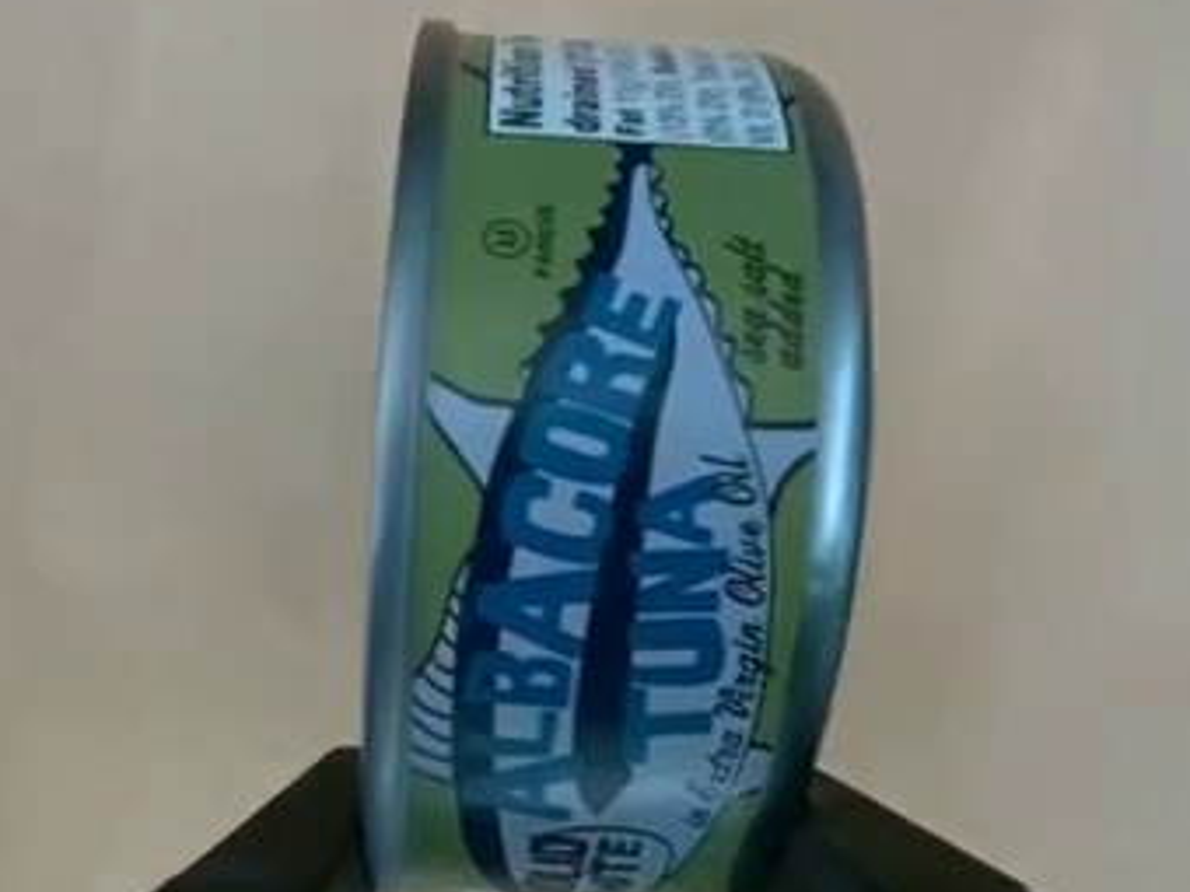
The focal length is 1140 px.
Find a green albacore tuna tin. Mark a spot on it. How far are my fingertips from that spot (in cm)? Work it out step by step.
Where the fingertips would meet: pixel (546, 817), depth: about 11.0 cm
Green albacore tuna tin: pixel (628, 358), depth: about 7.7 cm
Ahead = object depth - fingertip depth = 7.7 - 11.0 = -3.3 cm
Right of the fingertips: about 0.3 cm
Down from the fingertips: about -3.7 cm
Distance = sqrt(ahead^2 + right^2 + down^2) = sqrt((-3.3)^2 + 0.3^2 + (-3.7)^2) = 5.0 cm
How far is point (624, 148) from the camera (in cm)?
8.1
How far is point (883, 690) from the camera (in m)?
0.172
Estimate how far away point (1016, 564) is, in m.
0.168
